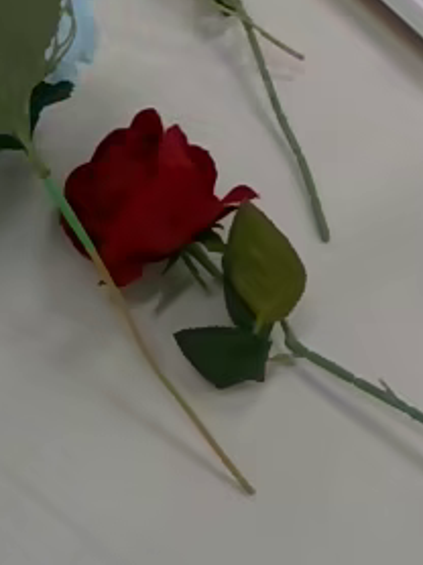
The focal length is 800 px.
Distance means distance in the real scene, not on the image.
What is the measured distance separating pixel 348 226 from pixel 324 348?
0.311 feet

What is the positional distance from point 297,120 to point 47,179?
0.228 metres

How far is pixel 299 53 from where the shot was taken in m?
0.579

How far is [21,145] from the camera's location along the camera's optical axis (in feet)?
1.220

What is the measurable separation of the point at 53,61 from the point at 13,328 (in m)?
0.124

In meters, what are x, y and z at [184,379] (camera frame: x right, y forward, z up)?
(-0.013, 0.410, -0.047)

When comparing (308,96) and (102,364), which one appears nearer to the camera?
(102,364)

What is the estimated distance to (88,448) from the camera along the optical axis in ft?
1.229

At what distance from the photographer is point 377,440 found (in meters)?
0.443

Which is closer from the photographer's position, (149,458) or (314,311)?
(149,458)

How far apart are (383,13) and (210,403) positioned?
1.350 ft

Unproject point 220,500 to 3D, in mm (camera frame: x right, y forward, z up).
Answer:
(5, 388, -100)

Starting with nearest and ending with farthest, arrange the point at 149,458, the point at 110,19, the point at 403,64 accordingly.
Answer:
the point at 149,458, the point at 110,19, the point at 403,64

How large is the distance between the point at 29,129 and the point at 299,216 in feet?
0.634

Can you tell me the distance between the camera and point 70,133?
45.3 cm

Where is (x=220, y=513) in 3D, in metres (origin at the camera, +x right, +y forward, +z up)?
(0.005, 0.386, -0.105)

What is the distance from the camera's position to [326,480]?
0.417m

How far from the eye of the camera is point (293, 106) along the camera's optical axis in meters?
0.547

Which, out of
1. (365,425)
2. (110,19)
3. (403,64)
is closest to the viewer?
(365,425)

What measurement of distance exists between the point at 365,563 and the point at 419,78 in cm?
39.5

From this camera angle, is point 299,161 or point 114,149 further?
point 299,161

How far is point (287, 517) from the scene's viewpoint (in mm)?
399

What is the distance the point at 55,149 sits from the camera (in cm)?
44.2
